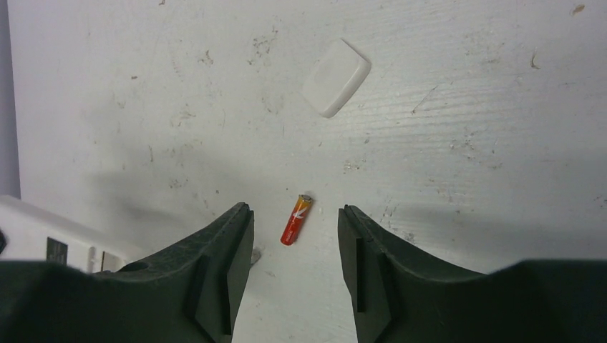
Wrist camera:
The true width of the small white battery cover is 4.8 centimeters.
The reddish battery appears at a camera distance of 23.5 centimeters.
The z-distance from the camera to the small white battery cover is 21.9 centimeters.
